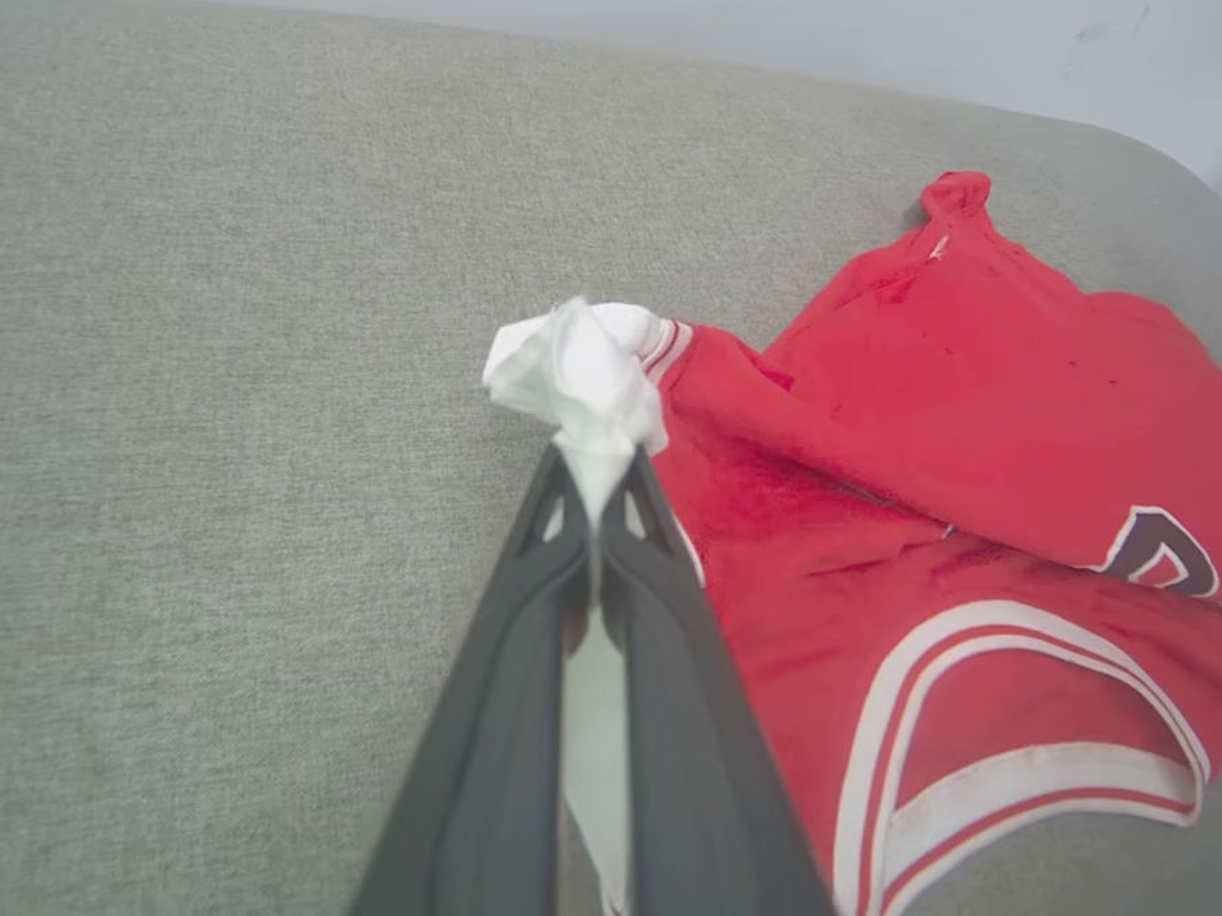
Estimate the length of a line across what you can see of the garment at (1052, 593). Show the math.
Real size ≈ 23.9 cm
Opposite edges: (867, 254), (1177, 822)
Size in the image = √((1177 − 867)² + (822 − 254)²) = 647 px
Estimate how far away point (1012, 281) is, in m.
0.327
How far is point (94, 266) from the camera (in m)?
0.223
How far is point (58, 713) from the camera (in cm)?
15.3
